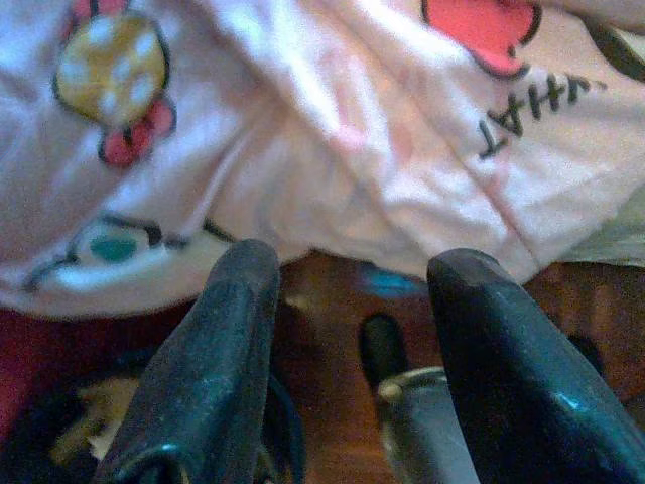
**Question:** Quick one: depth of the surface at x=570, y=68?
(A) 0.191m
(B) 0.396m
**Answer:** (A)

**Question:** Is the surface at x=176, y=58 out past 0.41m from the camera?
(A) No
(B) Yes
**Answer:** (A)

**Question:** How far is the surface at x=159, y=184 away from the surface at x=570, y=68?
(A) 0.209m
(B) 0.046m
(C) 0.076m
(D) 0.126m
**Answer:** (A)

